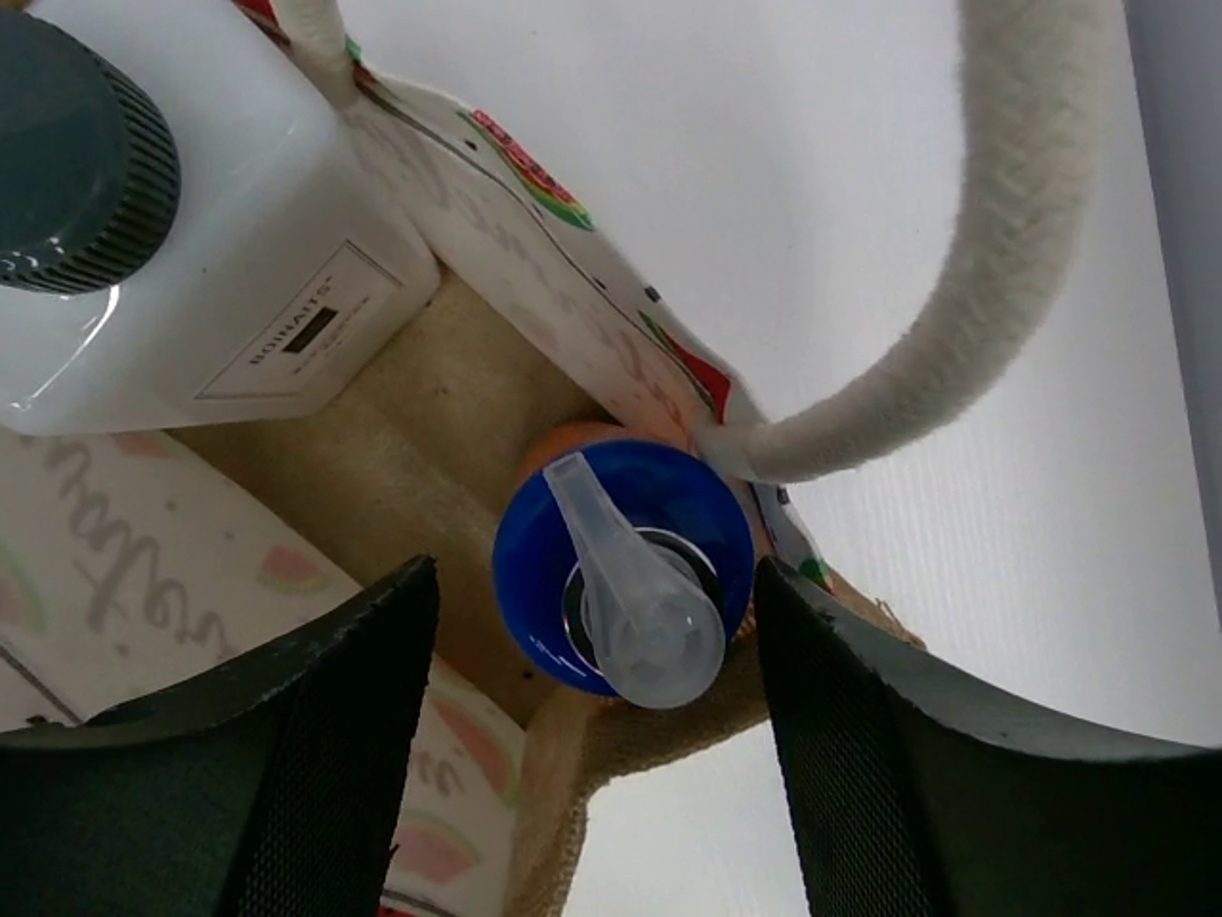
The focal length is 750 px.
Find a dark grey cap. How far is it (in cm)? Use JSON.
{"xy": [86, 144], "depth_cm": 9.7}
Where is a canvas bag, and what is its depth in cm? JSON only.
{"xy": [333, 472], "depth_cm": 27.5}
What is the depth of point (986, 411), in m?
0.30
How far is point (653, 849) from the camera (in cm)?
30.3
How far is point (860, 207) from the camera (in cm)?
29.2
